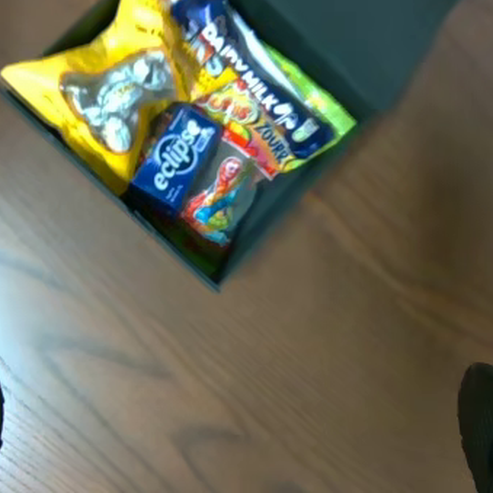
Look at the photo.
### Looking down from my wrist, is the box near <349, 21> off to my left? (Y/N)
N

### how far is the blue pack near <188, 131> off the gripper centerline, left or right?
28 millimeters to the left

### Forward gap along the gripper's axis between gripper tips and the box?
roughly 327 millimeters

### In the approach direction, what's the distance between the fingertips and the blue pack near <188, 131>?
roughly 277 millimeters

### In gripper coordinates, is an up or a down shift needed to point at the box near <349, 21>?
up

